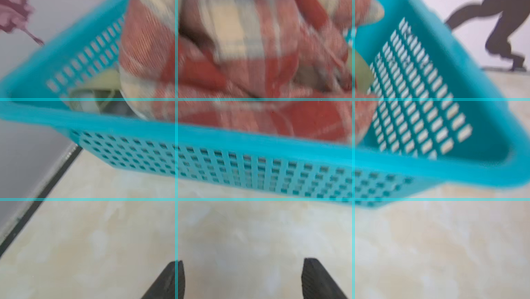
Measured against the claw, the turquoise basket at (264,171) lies right.
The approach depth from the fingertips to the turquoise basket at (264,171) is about 9 cm.
